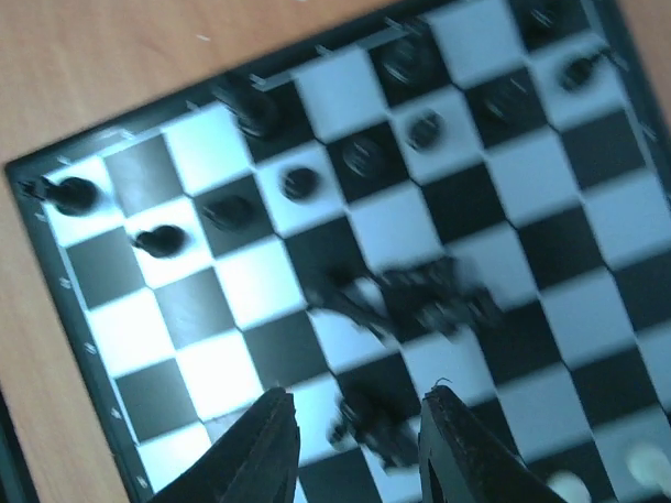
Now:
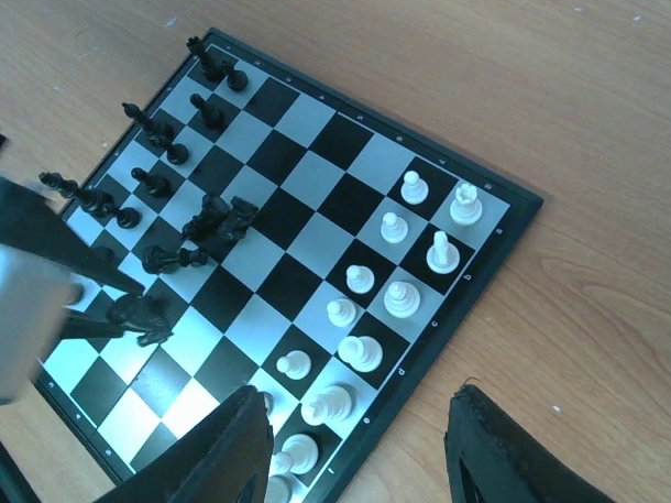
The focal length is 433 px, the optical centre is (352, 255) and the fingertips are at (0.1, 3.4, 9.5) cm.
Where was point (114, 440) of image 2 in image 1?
[155, 472]
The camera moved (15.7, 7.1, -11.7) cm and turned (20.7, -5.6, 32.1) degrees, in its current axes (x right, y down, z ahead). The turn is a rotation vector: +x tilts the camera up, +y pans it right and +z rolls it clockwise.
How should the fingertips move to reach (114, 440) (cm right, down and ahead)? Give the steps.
In image 1: (155, 472)
Lens distortion: small
Corrected for the turn = (155, 472) rotated by (-20.7, 5.6, -32.1) degrees = (384, 802)
Disparity in y = 802 - 440 = 362 px
Pixels from centre = 802 - 255 = 547 px
Depth = (focal length * move down - pixels from centre * move ahead) / disparity = (433 * 7.1 - 547 * (-11.7)) / 362 = (3074.3 - (-6399.9)) / 362 = 9474.2 / 362 = 26.2 cm
Right of the camera: about -14.6 cm
Down from the camera: about 11.4 cm
Offset = (right, down, depth) - fingertips = (-14.6, 11.4, 26.2) - (0.1, 3.4, 9.5) = (-14.7, 8.0, 16.7) cm
Between the fingers? no
